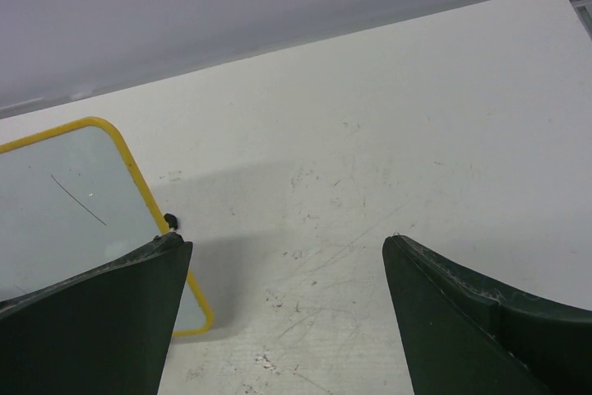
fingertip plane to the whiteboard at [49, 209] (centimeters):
9.0
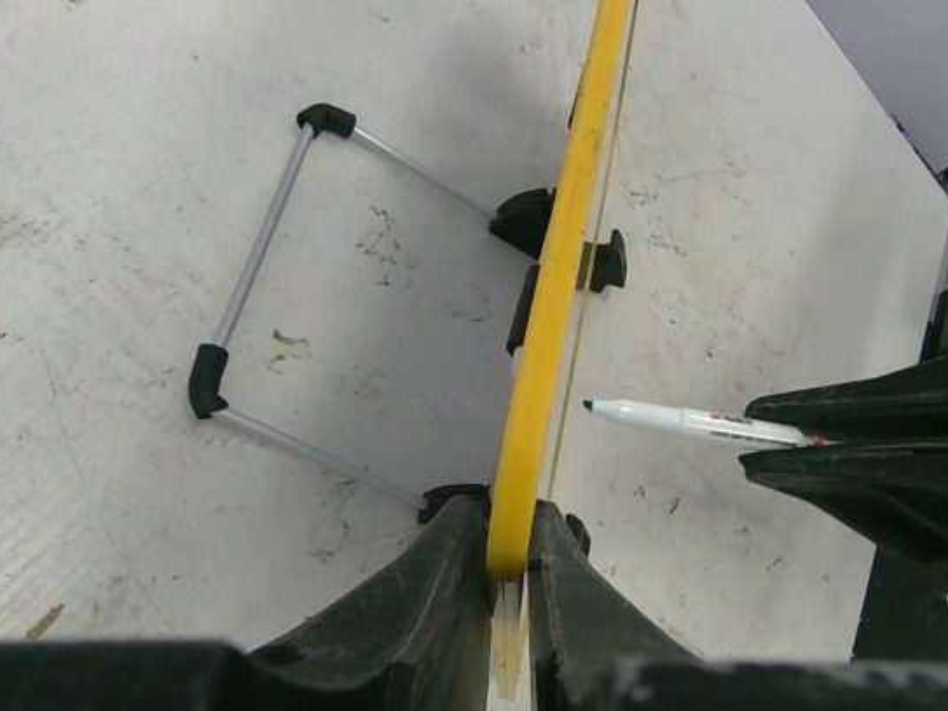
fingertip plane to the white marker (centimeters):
7.0
